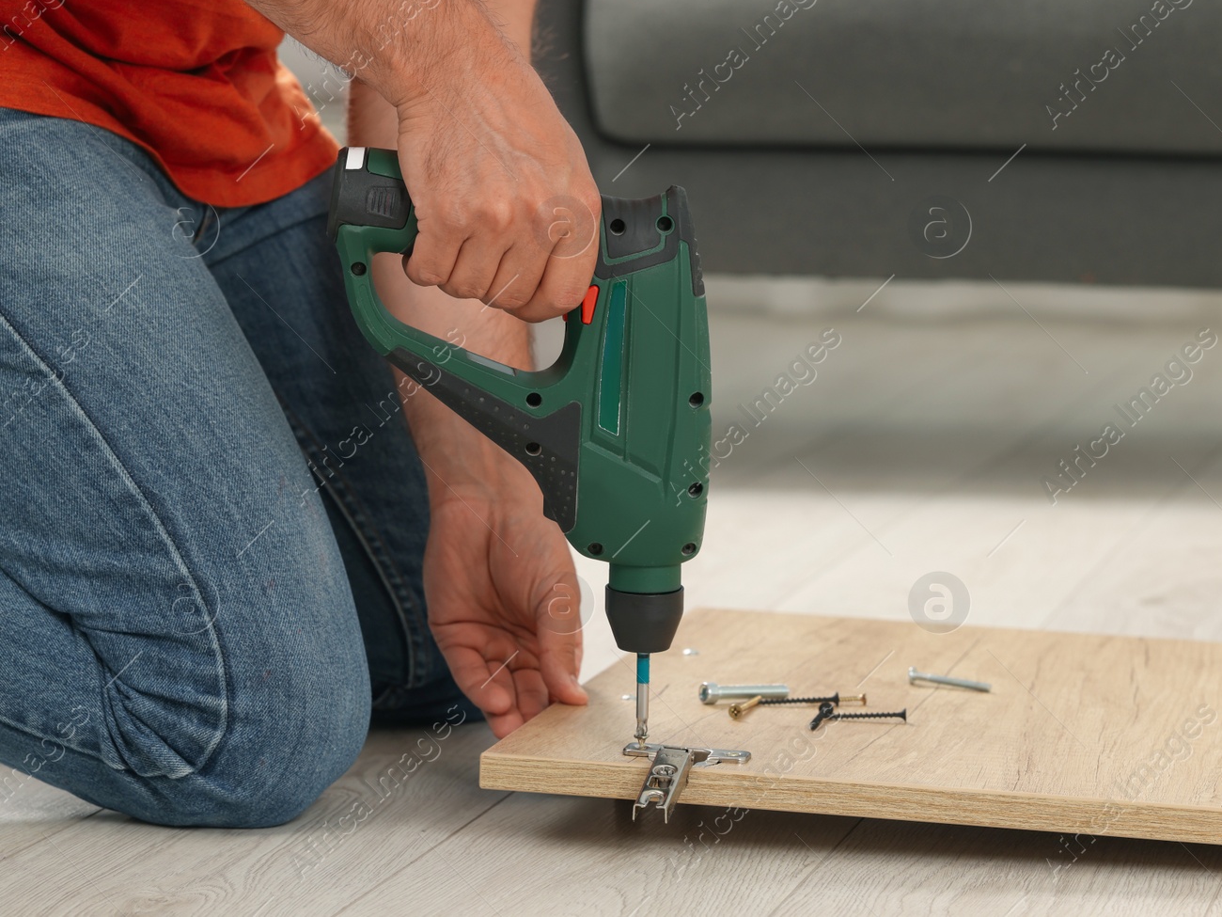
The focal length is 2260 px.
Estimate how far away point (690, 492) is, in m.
1.09
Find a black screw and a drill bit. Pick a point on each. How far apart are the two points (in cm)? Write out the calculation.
Black screw: at (812, 699), depth: about 118.5 cm
Drill bit: at (643, 698), depth: about 110.9 cm
Gap across the image: about 8.6 cm
Depth gap = 118.5 - 110.9 = 7.6 cm
Straight-line distance = sqrt(gap across the image^2 + depth gap^2) = sqrt(8.6^2 + 7.6^2) = 11.5 cm
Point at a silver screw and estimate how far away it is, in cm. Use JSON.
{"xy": [739, 691], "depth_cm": 118.6}
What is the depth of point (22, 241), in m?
1.10
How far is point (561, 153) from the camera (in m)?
1.05
